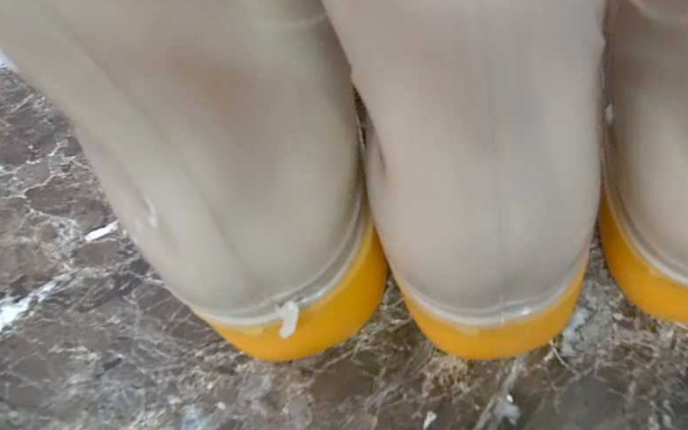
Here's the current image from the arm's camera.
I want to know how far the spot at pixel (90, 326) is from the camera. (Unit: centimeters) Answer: 21.8 centimeters
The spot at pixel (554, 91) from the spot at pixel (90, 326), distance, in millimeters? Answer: 174 millimeters
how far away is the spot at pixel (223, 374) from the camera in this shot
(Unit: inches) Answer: 7.7 inches
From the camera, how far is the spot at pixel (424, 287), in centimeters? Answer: 14.4 centimeters
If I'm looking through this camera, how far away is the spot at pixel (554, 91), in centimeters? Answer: 9.8 centimeters
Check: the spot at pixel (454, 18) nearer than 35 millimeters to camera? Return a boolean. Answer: False
